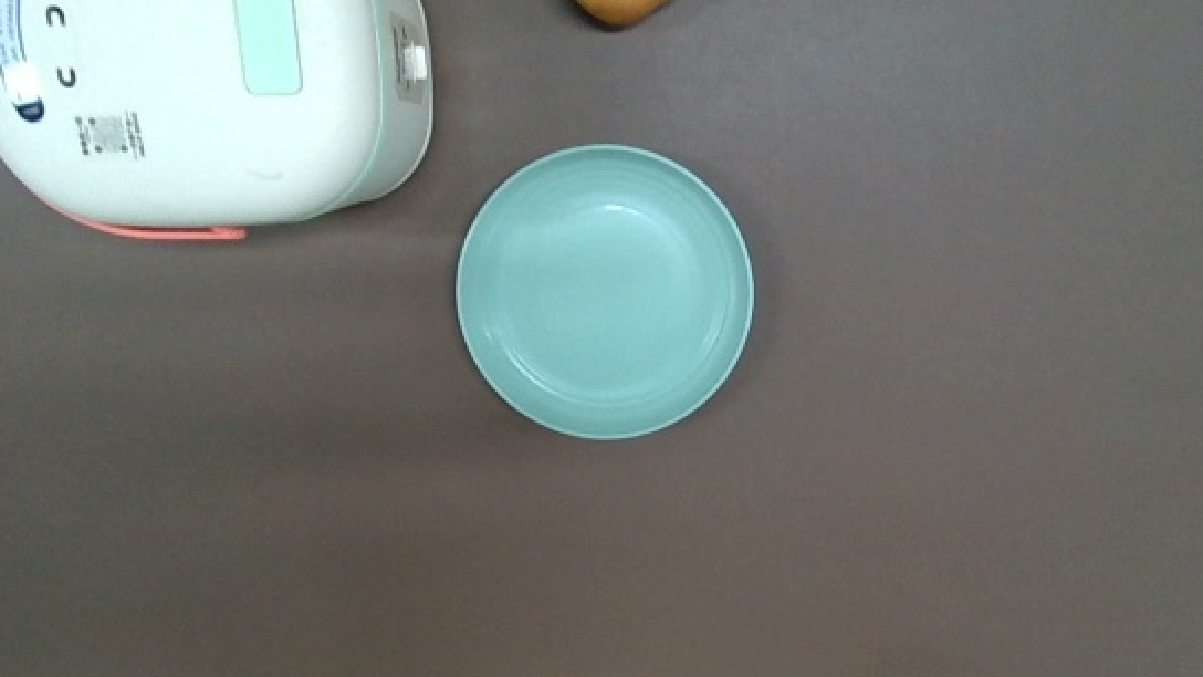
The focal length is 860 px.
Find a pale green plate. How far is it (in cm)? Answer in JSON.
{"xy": [602, 266], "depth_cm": 58.1}
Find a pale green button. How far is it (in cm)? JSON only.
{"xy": [268, 45], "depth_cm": 37.6}
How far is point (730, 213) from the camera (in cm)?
57.6
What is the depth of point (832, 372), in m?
0.605
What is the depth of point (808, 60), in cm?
54.9
